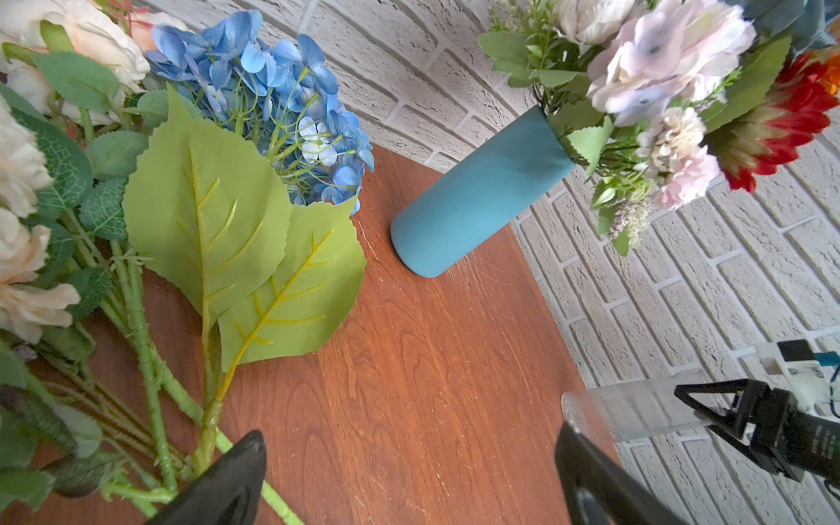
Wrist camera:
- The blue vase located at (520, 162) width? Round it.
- ~8 centimetres
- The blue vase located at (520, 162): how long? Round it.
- ~21 centimetres
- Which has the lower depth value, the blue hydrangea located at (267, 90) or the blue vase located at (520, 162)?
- the blue hydrangea
